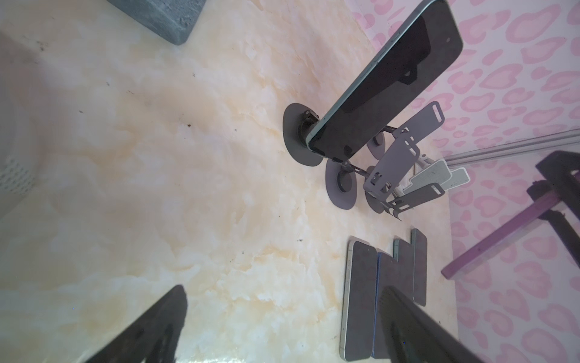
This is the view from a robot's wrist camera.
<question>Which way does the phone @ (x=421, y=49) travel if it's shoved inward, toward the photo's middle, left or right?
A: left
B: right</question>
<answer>A</answer>
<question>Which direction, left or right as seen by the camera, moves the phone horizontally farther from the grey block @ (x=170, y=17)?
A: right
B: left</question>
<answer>A</answer>
